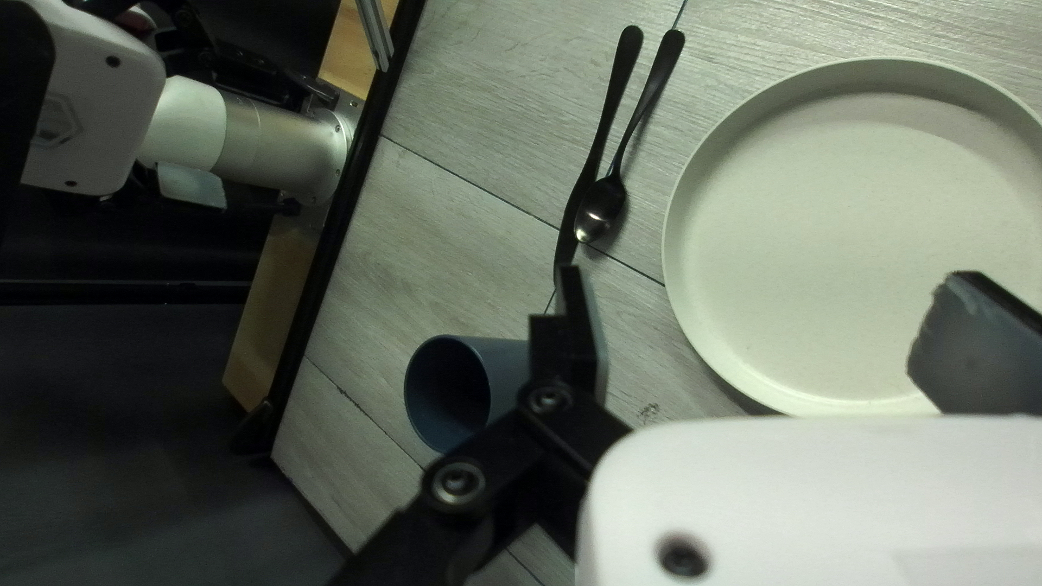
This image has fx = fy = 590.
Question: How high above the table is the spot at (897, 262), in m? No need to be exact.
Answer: 0.00

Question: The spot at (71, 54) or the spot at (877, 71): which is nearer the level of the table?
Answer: spot at (877, 71)

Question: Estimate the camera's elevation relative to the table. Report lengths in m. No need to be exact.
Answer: 0.48

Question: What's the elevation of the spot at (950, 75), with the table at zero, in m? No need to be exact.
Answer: 0.02

